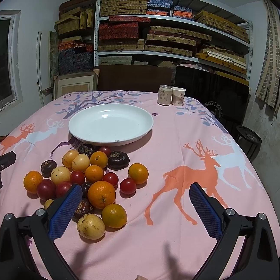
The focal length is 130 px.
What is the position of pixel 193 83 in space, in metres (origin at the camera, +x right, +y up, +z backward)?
(0.575, 0.612, -1.248)

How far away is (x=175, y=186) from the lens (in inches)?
9.08

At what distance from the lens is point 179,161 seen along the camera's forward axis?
0.29m

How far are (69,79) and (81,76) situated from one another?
0.18m

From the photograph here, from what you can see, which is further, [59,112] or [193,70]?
[193,70]

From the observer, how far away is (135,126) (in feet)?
1.36

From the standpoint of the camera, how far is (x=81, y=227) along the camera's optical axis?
0.13 metres

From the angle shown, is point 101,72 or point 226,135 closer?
point 226,135

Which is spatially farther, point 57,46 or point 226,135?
point 57,46

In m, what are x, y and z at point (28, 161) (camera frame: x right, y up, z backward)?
(-0.290, -0.051, -0.254)

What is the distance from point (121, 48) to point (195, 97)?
983mm

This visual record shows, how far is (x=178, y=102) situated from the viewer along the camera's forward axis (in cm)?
61.3

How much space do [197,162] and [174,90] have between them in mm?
406

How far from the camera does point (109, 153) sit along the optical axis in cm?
28.8

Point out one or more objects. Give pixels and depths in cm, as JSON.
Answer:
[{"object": "small orange", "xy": [113, 216], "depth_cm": 15.7}, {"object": "pale yellow fruit", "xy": [90, 226], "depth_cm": 13.3}]

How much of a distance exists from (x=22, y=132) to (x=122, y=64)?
1.29 meters

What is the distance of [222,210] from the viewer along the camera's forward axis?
0.210 feet

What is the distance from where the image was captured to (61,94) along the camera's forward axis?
55.73 inches
